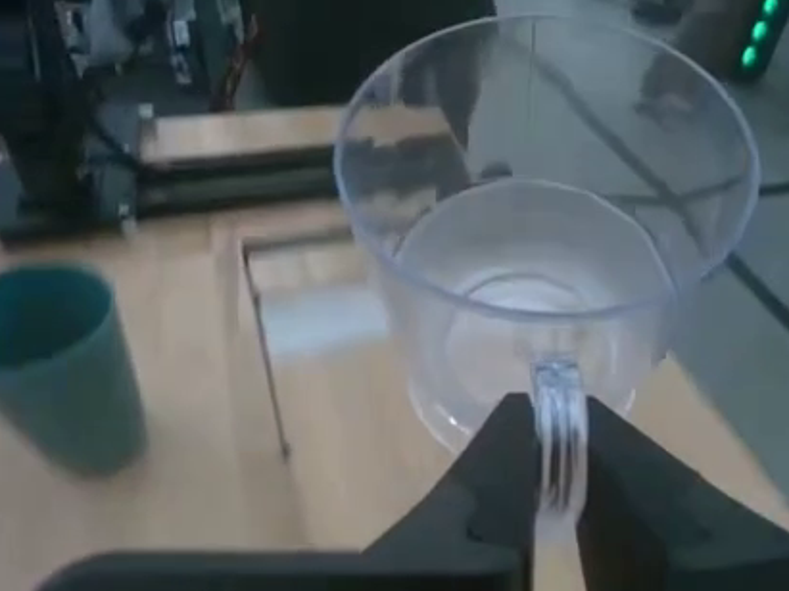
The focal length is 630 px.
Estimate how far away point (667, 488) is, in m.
0.073
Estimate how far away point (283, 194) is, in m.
0.612
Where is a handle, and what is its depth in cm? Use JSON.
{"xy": [561, 409], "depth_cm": 9.9}
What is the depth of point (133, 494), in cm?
39.5
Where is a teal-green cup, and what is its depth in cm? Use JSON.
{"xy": [27, 334], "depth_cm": 37.5}
